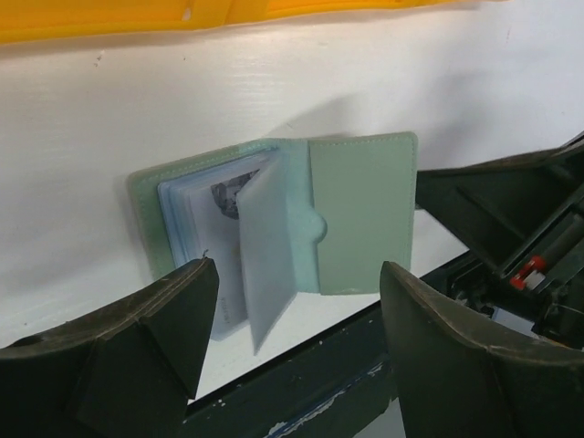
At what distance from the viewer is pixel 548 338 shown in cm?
38.3

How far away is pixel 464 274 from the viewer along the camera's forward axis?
0.414 metres

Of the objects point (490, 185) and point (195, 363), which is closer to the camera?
point (195, 363)

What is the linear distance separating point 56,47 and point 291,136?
0.120 metres

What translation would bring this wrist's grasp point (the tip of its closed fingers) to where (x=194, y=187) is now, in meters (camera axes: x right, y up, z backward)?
(-0.050, 0.034, -0.050)

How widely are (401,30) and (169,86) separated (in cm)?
16.6

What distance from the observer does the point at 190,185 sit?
0.198 metres

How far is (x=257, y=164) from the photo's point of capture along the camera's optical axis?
21.7 cm

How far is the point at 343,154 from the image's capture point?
21.7 centimetres

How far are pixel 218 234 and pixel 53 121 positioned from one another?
9.1cm

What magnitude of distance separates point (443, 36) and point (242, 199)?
0.208 meters

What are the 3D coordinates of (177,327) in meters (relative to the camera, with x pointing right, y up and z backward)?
(-0.031, -0.029, -0.108)

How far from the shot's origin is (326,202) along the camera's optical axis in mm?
227

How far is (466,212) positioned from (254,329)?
0.142 m

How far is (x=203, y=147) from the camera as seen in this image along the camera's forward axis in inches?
7.81

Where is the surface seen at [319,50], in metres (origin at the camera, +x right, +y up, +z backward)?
(0.016, 0.096, -0.226)

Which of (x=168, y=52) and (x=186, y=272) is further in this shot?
(x=168, y=52)

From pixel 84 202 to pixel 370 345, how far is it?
0.862 ft

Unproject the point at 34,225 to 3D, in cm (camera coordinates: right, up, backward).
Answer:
(-10.4, -0.3, -16.3)

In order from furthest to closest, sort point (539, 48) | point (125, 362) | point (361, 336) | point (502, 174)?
point (539, 48)
point (361, 336)
point (502, 174)
point (125, 362)

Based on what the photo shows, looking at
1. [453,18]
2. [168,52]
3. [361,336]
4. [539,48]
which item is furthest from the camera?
[539,48]

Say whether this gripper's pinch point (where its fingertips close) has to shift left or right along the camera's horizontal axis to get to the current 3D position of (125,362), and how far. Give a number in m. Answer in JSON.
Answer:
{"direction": "left", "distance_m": 0.035}

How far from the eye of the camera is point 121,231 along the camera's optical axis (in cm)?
18.5

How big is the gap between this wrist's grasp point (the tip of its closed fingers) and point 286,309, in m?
0.119

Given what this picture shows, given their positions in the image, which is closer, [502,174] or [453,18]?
[502,174]

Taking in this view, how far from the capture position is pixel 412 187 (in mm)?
217

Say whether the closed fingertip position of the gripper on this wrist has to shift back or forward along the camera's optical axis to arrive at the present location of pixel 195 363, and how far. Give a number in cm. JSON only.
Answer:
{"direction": "back", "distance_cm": 2.5}
